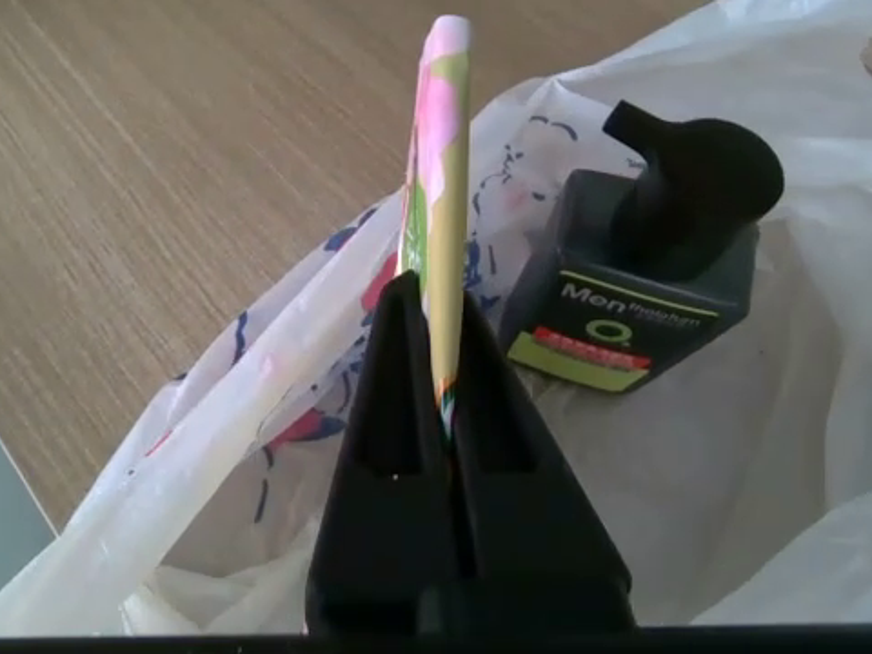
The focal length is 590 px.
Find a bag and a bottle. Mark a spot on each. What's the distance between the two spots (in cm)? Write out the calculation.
Bag: at (765, 465), depth: about 23.5 cm
Bottle: at (633, 289), depth: about 17.3 cm
Gap in the image plane: about 10.7 cm
Depth gap = 23.5 - 17.3 = 6.2 cm
Distance = sqrt(gap in the image plane^2 + depth gap^2) = sqrt(10.7^2 + 6.2^2) = 12.4 cm
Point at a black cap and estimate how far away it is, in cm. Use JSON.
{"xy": [709, 184], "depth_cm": 13.7}
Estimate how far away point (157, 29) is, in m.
0.31
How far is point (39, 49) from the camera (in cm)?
31.4
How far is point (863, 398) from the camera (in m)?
0.24
